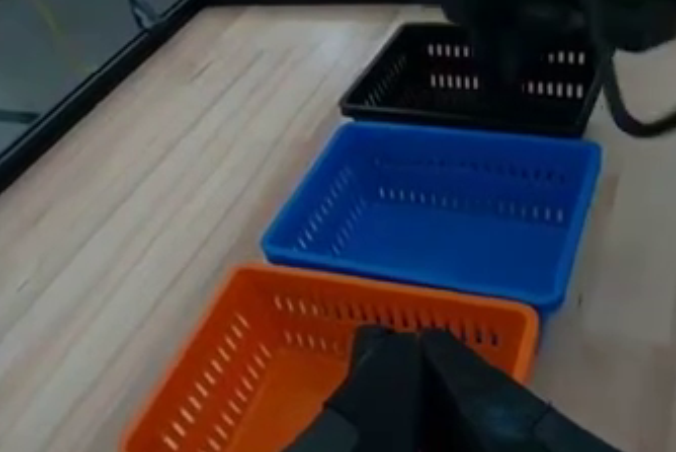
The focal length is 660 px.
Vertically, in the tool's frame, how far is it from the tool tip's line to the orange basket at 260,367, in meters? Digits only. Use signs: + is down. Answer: 0.122
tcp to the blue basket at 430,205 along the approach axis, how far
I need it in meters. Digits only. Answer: 0.303
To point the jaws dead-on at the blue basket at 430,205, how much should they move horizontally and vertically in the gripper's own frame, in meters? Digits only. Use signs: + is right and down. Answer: (0.029, 0.060)
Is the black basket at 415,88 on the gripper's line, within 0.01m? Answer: Nope.
